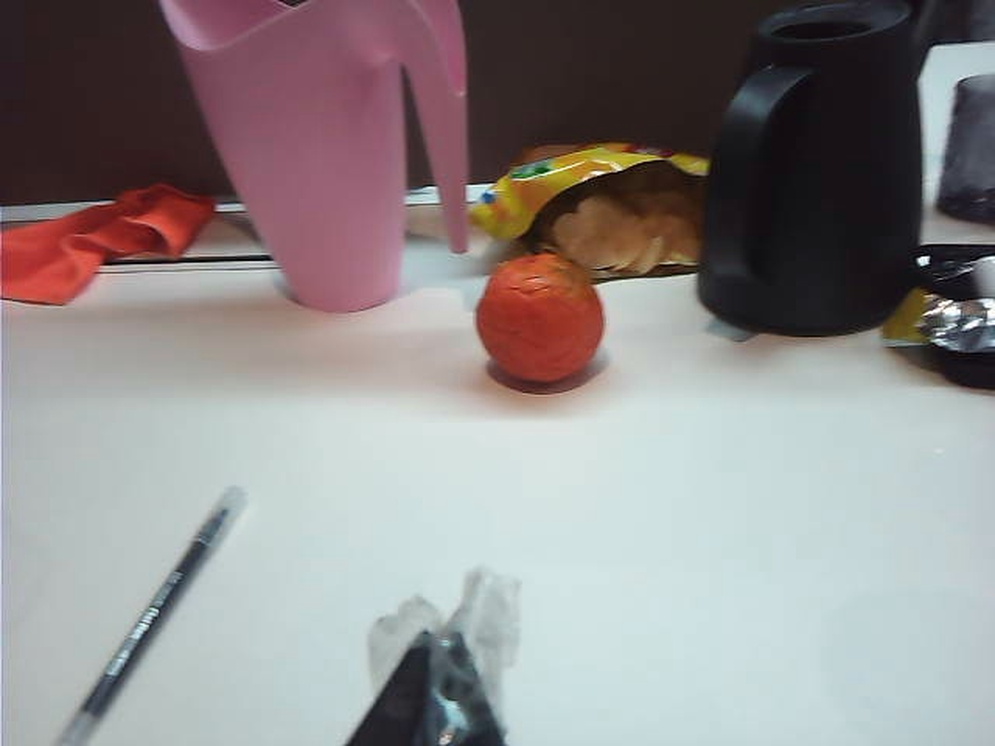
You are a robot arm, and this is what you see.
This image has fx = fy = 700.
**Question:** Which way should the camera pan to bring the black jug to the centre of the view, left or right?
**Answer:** right

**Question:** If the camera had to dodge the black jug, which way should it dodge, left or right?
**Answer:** left

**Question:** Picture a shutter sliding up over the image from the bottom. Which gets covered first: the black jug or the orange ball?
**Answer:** the orange ball

